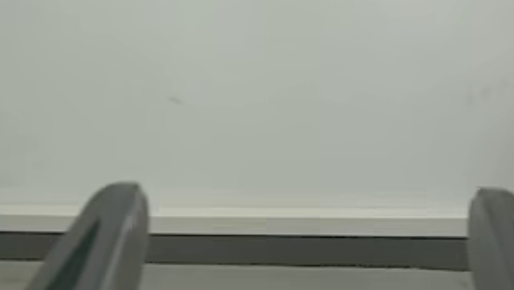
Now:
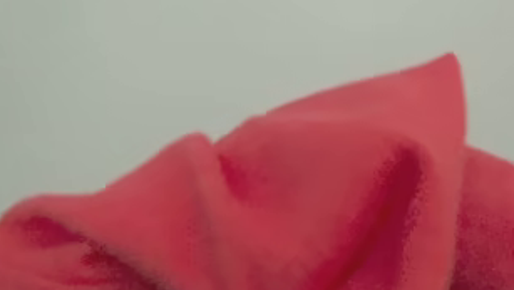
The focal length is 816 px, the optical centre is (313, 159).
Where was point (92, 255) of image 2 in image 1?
moved
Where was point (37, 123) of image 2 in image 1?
[51, 51]
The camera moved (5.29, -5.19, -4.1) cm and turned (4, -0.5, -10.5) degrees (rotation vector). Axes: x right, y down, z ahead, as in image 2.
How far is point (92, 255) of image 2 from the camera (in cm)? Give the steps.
Same point in image 1: it moved, so can't triangulate
Estimated depth ≈ 9.1 cm
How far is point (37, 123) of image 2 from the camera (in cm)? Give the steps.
Same point in image 1: (51, 51)
Lens distortion: small
With the camera's turn undone = (51, 51) rotated by (-4, 0.5, 10.5) degrees = (80, 64)
Parallax in y = 64 - 123 = -59 px
Pixels from centre = 64 - 159 = -95 px
Depth = (focal length × move down - pixels from centre × move ahead) / parallax = (816 × (-5.19) - (-95) × (-4.1)) / (-59) = (-4235.04 - 389.5) / (-59) = -4624.54 / (-59) = 78.4 cm
